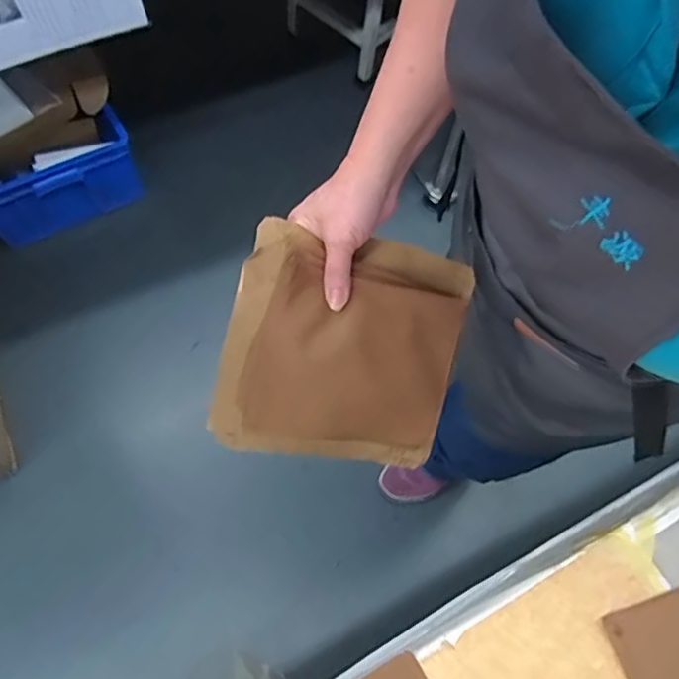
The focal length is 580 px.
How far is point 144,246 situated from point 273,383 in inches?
44.03

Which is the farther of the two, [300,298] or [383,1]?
[383,1]

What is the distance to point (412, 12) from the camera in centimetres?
41.2

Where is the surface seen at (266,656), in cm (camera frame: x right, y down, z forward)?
(-13.1, 56.9, 103.9)

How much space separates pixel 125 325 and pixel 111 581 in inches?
22.48

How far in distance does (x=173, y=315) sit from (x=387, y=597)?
824 mm

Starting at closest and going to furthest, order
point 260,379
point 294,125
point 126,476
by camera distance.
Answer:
point 260,379 < point 126,476 < point 294,125

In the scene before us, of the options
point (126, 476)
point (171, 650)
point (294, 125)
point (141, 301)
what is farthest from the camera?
point (294, 125)

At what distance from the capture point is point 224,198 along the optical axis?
1.562 m

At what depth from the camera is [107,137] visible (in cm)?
131.5

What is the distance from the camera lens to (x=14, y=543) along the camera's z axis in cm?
116.5

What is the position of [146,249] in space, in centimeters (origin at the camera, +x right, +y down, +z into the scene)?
(-48.6, -22.6, 146.2)

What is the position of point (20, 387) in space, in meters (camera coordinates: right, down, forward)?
(-0.681, 0.102, 1.235)

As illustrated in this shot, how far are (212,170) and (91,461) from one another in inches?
31.67

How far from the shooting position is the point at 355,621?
3.499ft

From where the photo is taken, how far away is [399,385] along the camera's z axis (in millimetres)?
523

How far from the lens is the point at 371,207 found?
45.5 centimetres

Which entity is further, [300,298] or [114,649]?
[114,649]

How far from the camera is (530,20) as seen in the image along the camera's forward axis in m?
0.207

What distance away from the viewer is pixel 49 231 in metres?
1.328

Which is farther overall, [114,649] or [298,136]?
[298,136]

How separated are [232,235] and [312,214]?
1109 mm

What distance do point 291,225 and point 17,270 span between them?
1083mm
